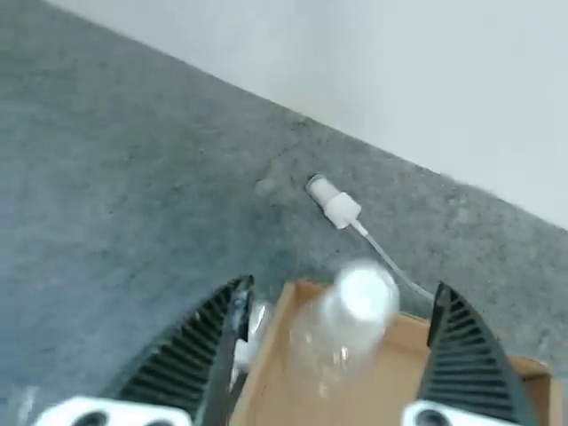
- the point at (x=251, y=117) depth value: 352 millimetres.
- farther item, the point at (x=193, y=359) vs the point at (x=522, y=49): The point at (x=522, y=49).
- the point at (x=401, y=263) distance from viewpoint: 280 millimetres.
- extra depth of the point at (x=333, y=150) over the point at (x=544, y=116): 86 millimetres.
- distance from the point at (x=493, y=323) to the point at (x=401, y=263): 68 millimetres.
